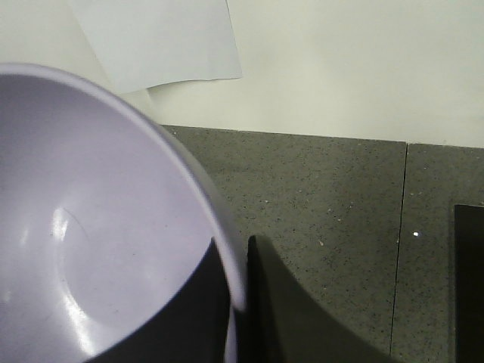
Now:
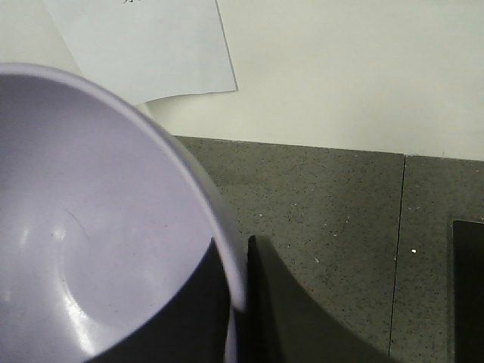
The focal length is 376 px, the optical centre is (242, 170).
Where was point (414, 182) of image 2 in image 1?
[416, 169]
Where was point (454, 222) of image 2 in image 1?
[456, 206]
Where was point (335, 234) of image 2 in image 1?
[339, 218]
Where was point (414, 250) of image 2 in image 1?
[416, 233]
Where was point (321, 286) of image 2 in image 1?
[325, 268]
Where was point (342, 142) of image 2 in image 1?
[345, 131]
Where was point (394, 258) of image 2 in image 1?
[397, 241]
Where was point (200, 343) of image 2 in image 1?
on the gripper
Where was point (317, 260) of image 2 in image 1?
[321, 243]
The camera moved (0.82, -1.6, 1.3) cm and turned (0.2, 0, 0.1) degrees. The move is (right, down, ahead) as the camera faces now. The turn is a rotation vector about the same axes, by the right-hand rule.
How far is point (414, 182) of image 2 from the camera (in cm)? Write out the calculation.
Same point in image 1: (416, 169)
Lens distortion: small
With the camera's turn undone = (416, 169) rotated by (-0.2, 0, -0.1) degrees = (416, 170)
Shift in y = 170 − 182 = -12 px
Pixels from centre = 170 − 170 = 0 px
Depth = (focal length × move down − pixels from centre × move ahead) ÷ shift = (376 × (-1.6) − 0 × 1.3) ÷ (-12) = (-601.6 − 0) ÷ (-12) = -601.6 ÷ (-12) = 50.1 cm
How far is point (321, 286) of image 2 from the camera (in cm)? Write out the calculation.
Same point in image 1: (325, 268)
Lens distortion: small
With the camera's turn undone = (325, 268) rotated by (-0.2, 0, -0.1) degrees = (325, 269)
Shift in y = 269 − 286 = -17 px
Pixels from centre = 269 − 170 = 99 px
Depth = (focal length × move down − pixels from centre × move ahead) ÷ shift = (376 × (-1.6) − 99 × 1.3) ÷ (-17) = (-601.6 − 128.7) ÷ (-17) = -730.3 ÷ (-17) = 43.0 cm
